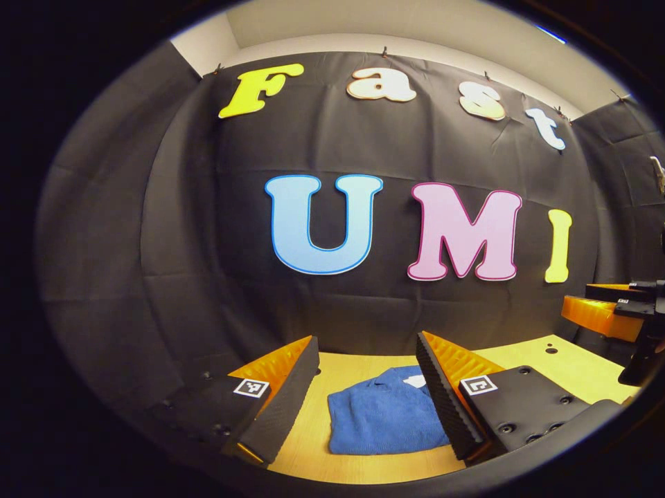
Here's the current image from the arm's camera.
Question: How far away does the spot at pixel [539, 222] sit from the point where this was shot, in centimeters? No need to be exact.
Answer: Its depth is about 50 centimeters.

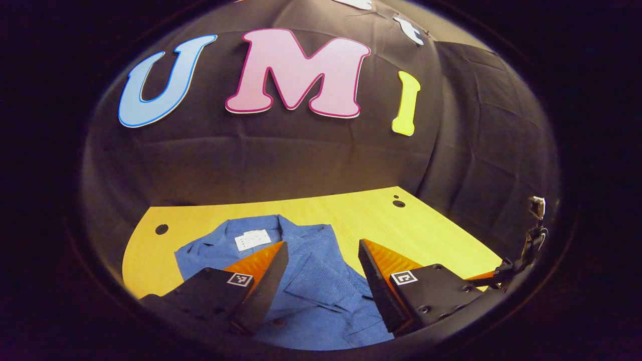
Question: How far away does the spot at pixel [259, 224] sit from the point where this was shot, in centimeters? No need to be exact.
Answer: Its depth is about 40 centimeters.

